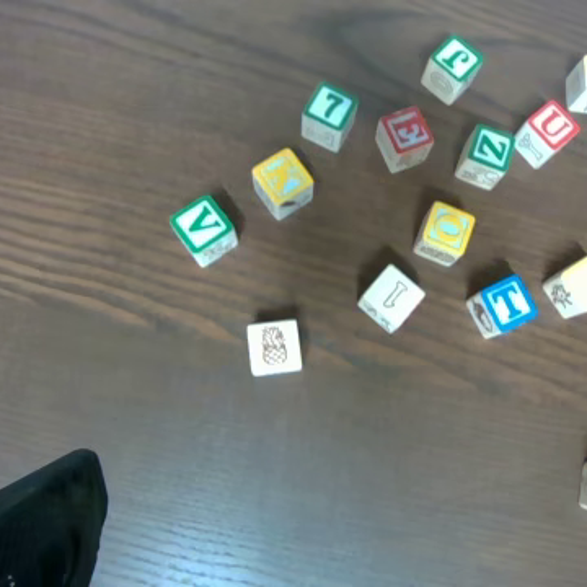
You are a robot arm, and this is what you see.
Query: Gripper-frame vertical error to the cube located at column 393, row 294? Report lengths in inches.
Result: The gripper's vertical error to the cube located at column 393, row 294, expressed in its own frame, is 3.0 inches down.
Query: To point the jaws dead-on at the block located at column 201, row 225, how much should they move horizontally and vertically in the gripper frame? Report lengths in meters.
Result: Move 0.097 meters to the left and 0.036 meters down.
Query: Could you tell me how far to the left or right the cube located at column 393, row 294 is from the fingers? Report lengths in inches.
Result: Best guess: 0.9 inches to the right.
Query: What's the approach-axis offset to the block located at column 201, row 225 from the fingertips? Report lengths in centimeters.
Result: Estimated 24.6 centimeters.
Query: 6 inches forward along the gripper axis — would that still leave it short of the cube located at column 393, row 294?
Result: Yes
